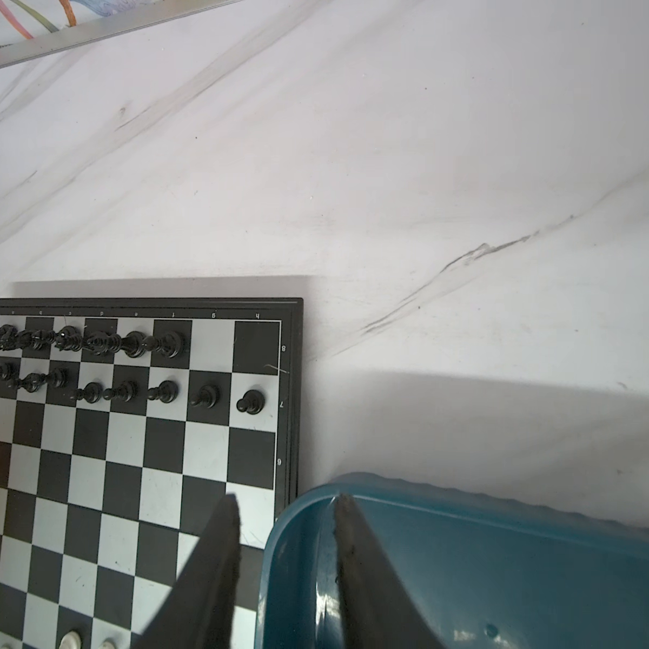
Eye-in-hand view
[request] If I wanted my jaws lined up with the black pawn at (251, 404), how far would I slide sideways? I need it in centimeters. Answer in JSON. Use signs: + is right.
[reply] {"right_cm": -1.8}
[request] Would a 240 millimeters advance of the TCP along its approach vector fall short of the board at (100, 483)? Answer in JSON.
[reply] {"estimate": false}
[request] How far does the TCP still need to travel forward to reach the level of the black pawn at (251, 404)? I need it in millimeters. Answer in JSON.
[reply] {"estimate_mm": 125}
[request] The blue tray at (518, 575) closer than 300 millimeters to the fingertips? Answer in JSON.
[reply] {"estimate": true}
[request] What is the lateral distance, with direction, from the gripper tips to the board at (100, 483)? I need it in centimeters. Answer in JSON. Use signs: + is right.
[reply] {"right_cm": -14.2}
